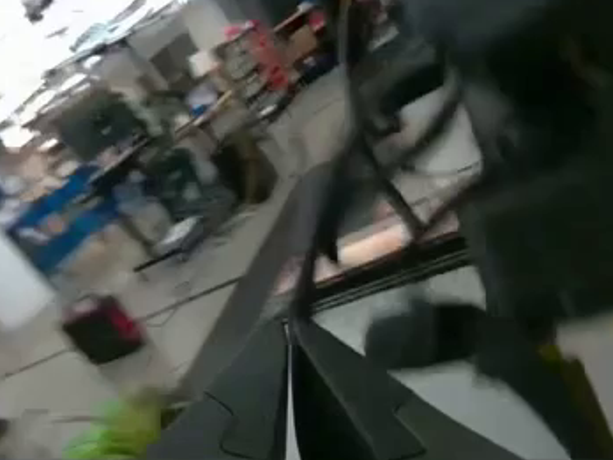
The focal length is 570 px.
Question: From this vantage point, how far off is the spot at (x=463, y=89)? Round it.
Answer: That's 0.2 metres.

Question: farther from camera: the spot at (x=186, y=211) or the spot at (x=249, y=314)?
Answer: My answer is the spot at (x=186, y=211).

Question: Which one is closer up, the spot at (x=285, y=103) or the spot at (x=202, y=296)?
Answer: Closer: the spot at (x=202, y=296)

